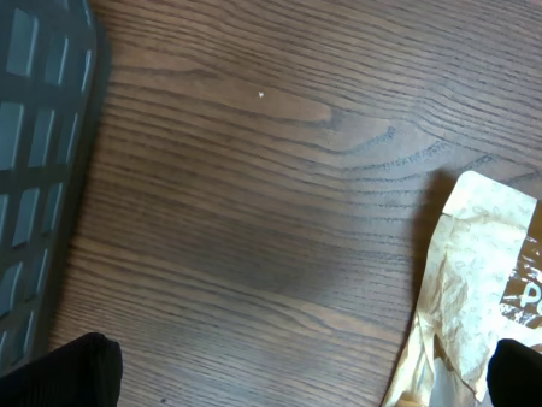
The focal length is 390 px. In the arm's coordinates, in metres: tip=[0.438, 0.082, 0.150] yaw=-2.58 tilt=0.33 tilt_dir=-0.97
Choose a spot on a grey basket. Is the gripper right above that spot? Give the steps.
Grey basket: at (11, 54)
Spot straight below the gripper: (300, 239)
Gap right in the picture ≈ -0.103 m
Gap up in the picture ≈ 0.084 m
Picture right, in the arm's axes = (cos(yaw), sin(yaw)) = (cos(-2.58), sin(-2.58)) = (-0.846, -0.533)
Picture up, in the arm's axes = (-sin(yaw), cos(yaw)) = (0.533, -0.846)
Move = gap right × picture right + gap up × picture up = -0.103 × (-0.846, -0.533) + 0.084 × (0.533, -0.846) = (0.132, -0.016) m
Target = tip + move = (0.438, 0.082) + (0.132, -0.016) = (0.570, 0.066) m
Length of the move = √(0.132² + (-0.016)²) = 0.133 m
Lined up (within 0.02 m)? 0.133 ≥ 0.02, so no
